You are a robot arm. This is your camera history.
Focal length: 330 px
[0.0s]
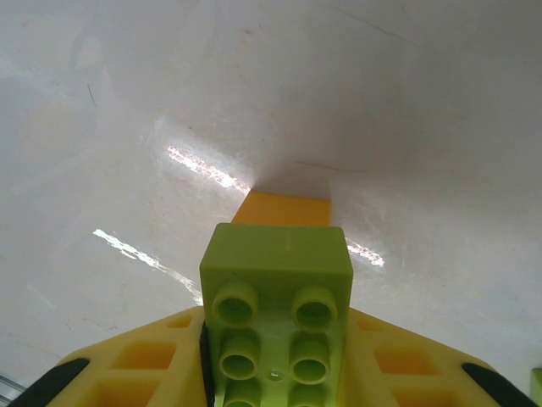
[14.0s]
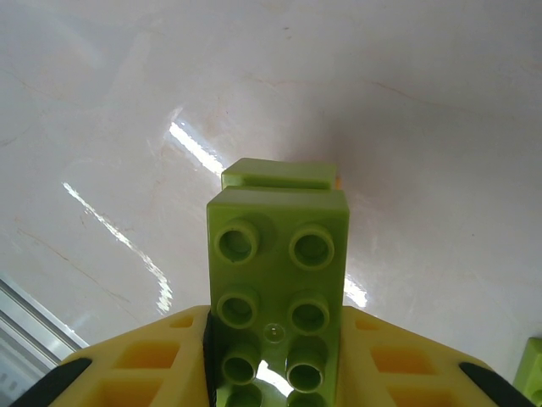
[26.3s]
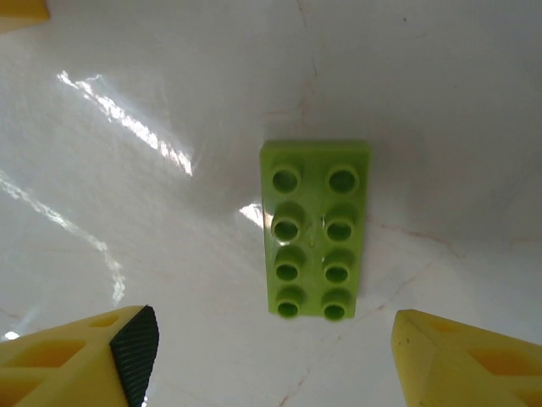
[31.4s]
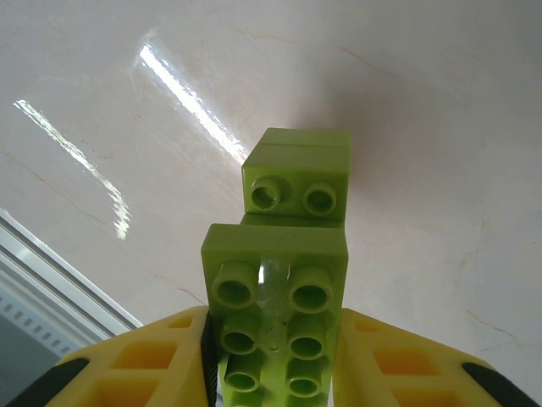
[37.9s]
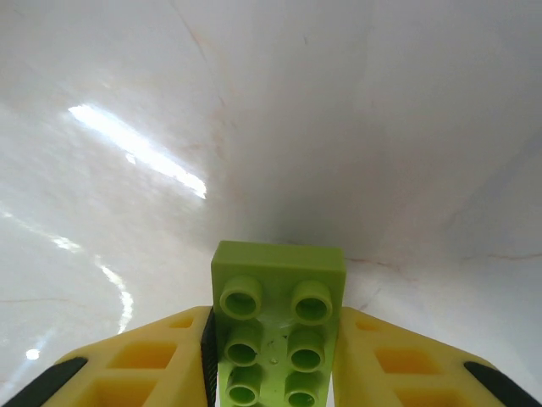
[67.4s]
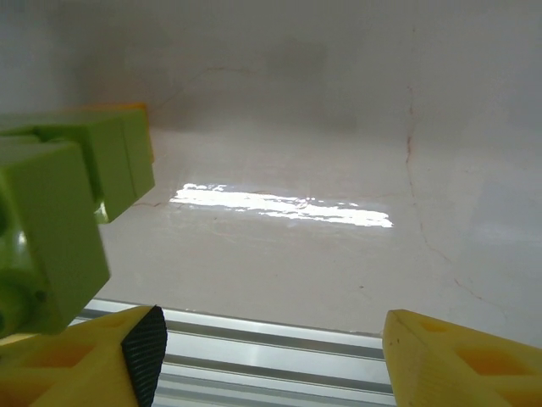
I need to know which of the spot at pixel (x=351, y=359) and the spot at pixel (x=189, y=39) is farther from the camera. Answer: the spot at pixel (x=351, y=359)
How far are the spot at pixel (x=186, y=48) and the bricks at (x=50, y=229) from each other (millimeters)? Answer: approx. 114 millimeters
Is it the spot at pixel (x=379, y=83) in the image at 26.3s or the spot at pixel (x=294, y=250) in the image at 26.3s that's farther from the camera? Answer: the spot at pixel (x=294, y=250) in the image at 26.3s
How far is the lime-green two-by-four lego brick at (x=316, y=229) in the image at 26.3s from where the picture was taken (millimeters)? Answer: approx. 109 millimeters
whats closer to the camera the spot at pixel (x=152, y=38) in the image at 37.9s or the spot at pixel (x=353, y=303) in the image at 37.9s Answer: the spot at pixel (x=152, y=38) in the image at 37.9s
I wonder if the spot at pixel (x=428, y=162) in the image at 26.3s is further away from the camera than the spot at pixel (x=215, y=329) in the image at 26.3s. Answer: no
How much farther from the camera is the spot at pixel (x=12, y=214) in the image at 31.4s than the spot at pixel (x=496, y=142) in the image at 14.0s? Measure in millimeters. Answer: 120 millimeters
